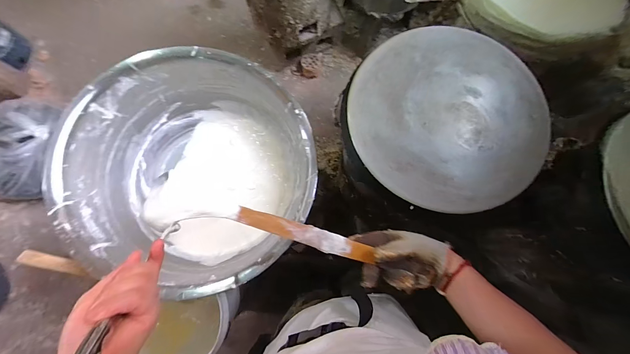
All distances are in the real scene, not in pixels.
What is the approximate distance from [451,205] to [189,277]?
56.7cm

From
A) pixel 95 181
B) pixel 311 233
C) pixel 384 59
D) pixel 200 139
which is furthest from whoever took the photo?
pixel 200 139

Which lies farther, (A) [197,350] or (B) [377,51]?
(A) [197,350]

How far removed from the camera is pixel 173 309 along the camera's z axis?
2.236 ft

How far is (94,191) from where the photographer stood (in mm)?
649

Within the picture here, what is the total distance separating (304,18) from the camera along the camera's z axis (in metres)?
1.134

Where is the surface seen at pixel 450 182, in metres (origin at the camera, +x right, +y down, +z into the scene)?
(0.256, 0.010, 0.523)

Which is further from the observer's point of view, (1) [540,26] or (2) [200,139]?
(2) [200,139]

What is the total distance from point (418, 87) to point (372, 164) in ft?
0.592

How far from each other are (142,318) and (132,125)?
0.619 m

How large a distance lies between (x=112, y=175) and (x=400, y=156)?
0.704 m

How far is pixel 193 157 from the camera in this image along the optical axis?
31.30 inches

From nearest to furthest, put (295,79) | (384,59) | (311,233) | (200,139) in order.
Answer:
(311,233), (384,59), (200,139), (295,79)

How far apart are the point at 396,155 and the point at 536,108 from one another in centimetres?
30.6

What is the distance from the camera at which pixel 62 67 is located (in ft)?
5.096

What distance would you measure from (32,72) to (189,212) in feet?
5.893

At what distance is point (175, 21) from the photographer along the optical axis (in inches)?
63.70

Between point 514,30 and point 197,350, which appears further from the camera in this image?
point 197,350

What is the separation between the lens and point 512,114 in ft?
1.746

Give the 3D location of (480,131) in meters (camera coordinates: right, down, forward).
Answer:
(0.312, -0.085, 0.522)

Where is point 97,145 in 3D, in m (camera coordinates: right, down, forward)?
(-0.525, -0.076, 0.666)

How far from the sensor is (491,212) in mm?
959

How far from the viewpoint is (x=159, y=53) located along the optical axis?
25.41 inches
